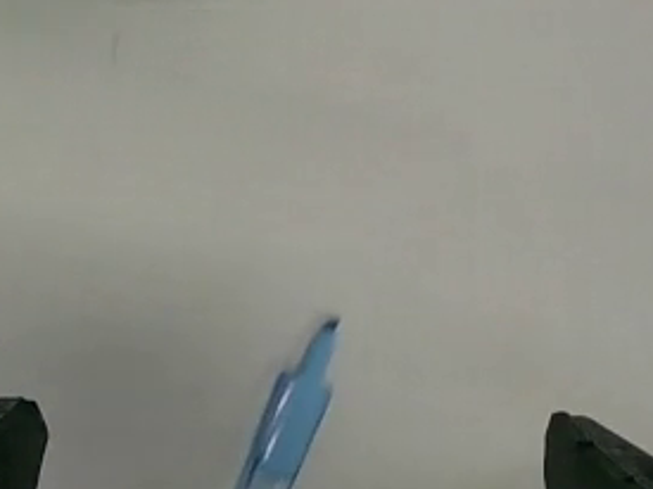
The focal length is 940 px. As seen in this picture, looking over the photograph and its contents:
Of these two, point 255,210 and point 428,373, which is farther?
point 428,373

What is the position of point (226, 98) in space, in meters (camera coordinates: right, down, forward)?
(-0.045, -0.065, 0.430)

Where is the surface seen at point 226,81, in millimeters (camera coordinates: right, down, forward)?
(-45, -73, 430)

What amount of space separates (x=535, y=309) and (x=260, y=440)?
17.8cm

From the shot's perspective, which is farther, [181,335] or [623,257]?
[623,257]

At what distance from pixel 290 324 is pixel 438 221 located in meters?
0.098

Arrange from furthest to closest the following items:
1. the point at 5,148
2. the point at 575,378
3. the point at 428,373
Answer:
the point at 575,378
the point at 428,373
the point at 5,148

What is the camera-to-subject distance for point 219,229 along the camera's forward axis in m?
0.428

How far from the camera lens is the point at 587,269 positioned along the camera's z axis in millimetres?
534

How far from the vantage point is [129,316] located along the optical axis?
40.8 centimetres

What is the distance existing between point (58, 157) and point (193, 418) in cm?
13.0

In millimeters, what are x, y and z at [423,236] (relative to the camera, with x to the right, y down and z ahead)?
(50, -4, 480)

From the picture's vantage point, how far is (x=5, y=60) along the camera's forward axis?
0.383 metres

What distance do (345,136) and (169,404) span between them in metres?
0.153

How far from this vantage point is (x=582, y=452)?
0.125m

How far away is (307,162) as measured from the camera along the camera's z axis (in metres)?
0.449

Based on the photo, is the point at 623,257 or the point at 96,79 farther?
the point at 623,257

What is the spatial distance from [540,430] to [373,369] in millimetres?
118

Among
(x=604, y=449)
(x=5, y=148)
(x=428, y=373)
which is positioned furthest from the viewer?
(x=428, y=373)

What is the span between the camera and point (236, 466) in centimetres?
43.1

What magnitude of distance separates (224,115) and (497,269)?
0.566ft

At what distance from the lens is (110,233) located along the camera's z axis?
40.4cm

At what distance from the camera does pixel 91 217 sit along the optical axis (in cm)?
40.0
